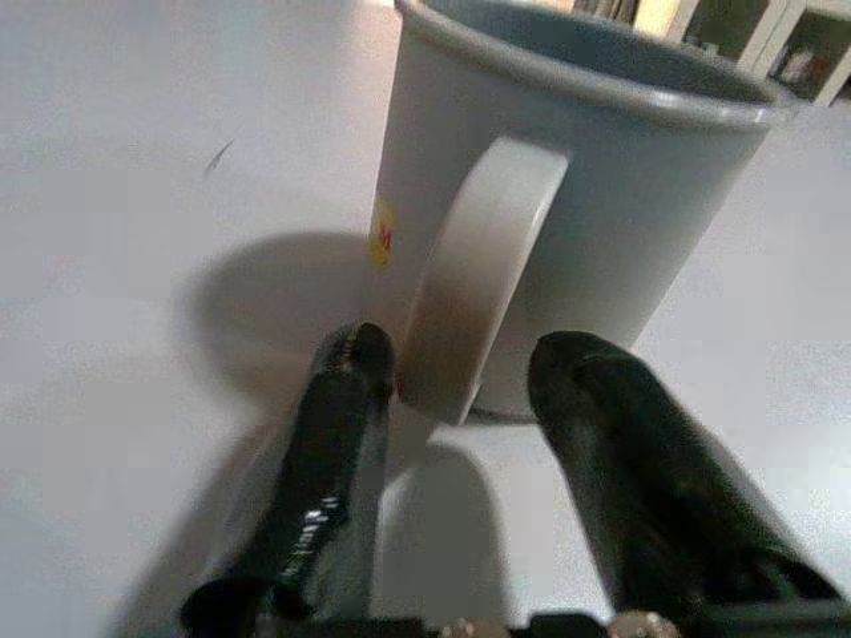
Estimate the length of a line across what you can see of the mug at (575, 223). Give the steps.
Real span ≈ 7.0 cm
Opposite edges: (375, 201), (698, 238)
Apparent span = √((698 - 375)² + (238 - 201)²) = 325 px
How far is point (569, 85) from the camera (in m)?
0.09
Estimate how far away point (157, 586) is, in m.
0.09
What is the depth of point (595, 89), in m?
0.08
